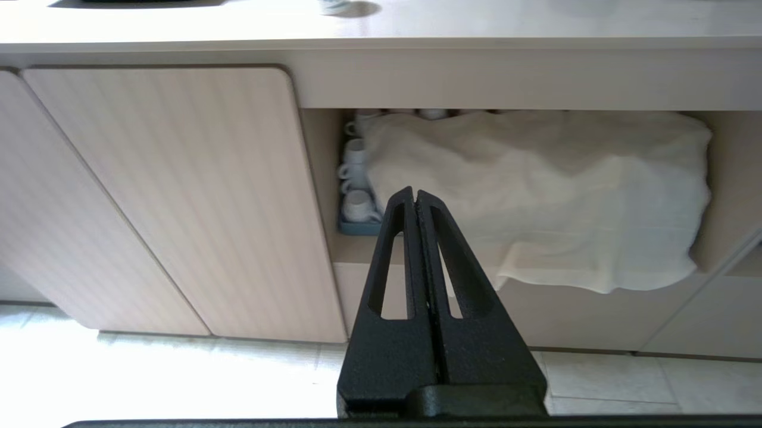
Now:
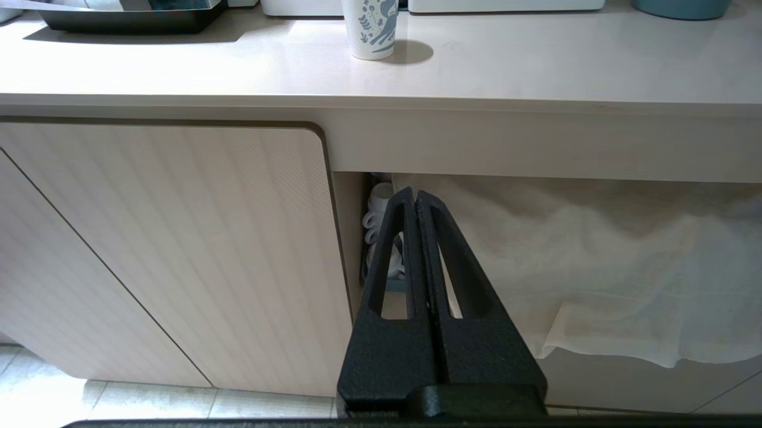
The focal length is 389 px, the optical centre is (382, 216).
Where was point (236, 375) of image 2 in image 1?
[232, 322]
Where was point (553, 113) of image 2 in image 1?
[466, 52]
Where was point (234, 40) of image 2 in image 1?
[221, 4]
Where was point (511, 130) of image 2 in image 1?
[436, 67]
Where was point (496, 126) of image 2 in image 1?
[424, 64]
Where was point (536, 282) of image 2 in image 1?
[489, 222]
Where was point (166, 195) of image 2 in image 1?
[167, 135]
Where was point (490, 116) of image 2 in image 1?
[418, 56]
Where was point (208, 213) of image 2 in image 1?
[202, 151]
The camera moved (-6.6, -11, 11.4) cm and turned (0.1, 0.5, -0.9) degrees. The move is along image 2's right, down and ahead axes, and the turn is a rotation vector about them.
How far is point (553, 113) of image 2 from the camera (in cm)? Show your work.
Match in image 1: (466, 52)
Lens distortion: small
Corrected for the turn = (466, 52) rotated by (-0.1, -0.5, 0.9) degrees = (465, 54)
Shift in x = 465 − 553 = -88 px
Pixels from centre = 465 − 382 = 83 px
Depth = (focal length × move right − pixels from centre × move ahead) / shift = (389 × (-6.6) − 83 × 11.4) / (-88) = (-2567.4 − 946.2) / (-88) = -3513.6 / (-88) = 39.9 cm
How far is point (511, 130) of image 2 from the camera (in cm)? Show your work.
Match in image 1: (436, 67)
Lens distortion: small
Corrected for the turn = (436, 67) rotated by (-0.1, -0.5, 0.9) degrees = (435, 69)
Shift in x = 435 − 511 = -76 px
Pixels from centre = 435 − 382 = 53 px
Depth = (focal length × move right − pixels from centre × move ahead) / shift = (389 × (-6.6) − 53 × 11.4) / (-76) = (-2567.4 − 604.2) / (-76) = -3171.6 / (-76) = 41.7 cm
